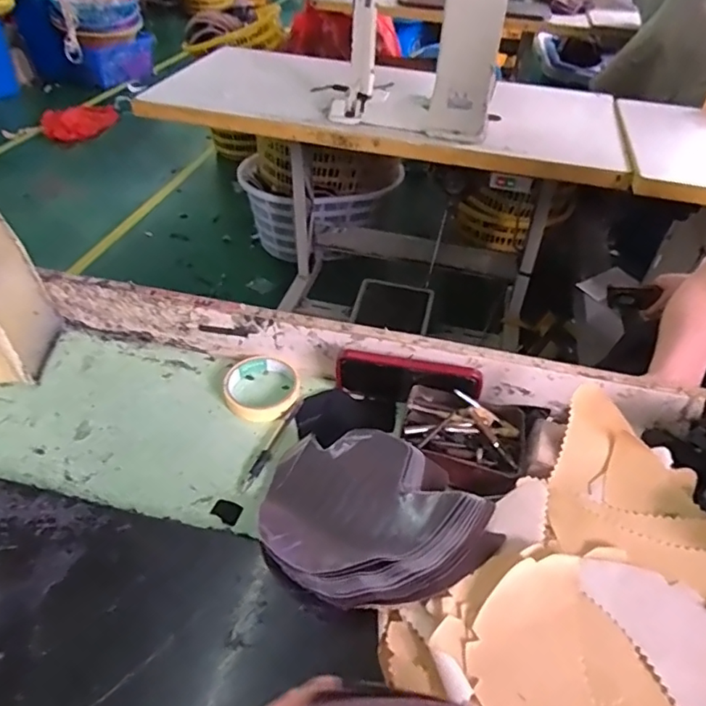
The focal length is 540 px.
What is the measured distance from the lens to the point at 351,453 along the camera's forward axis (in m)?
0.537

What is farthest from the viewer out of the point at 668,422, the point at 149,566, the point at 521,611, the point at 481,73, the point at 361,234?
the point at 361,234

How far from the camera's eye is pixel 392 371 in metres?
0.651

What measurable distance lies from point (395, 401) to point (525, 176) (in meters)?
0.862

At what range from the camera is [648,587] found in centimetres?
43.2

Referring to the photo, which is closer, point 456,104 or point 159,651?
point 159,651

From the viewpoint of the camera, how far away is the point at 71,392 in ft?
2.142

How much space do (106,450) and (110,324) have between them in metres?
0.198

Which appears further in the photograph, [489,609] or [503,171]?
[503,171]

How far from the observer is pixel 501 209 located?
79.67 inches

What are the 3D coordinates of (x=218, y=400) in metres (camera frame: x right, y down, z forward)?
(-0.157, 0.055, 0.637)

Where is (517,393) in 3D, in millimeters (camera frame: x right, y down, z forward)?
(187, 46, 609)

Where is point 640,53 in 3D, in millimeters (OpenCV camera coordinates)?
(986, -1027, 1823)

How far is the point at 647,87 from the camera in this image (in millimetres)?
1882

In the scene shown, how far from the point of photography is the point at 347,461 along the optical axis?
533 mm

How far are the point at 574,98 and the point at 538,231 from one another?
1.321 feet

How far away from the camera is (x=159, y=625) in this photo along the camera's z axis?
1.443 ft

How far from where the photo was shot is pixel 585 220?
216.5 cm

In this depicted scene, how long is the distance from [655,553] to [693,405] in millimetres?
188

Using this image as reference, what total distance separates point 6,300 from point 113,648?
41.7 cm

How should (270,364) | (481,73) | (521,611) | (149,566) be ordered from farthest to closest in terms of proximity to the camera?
(481,73) > (270,364) > (149,566) > (521,611)

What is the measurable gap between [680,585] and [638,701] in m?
0.105

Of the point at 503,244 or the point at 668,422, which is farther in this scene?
the point at 503,244
